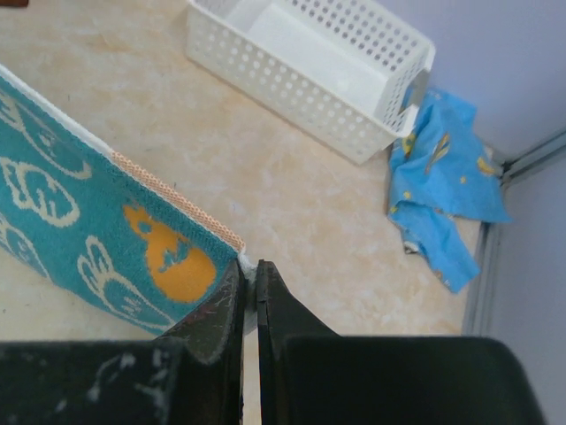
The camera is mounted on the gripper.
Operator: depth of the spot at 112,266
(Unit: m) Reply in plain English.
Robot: The estimated depth of the spot at 112,266 from the camera is 0.182 meters.
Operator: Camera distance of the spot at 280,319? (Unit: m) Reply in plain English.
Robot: From where the picture was taken, the spot at 280,319 is about 0.088 meters away.
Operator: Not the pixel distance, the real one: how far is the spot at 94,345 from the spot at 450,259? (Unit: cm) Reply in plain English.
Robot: From the spot at 94,345 to the spot at 450,259 it is 51.7 centimeters.
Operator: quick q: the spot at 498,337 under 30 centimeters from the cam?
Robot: Nope
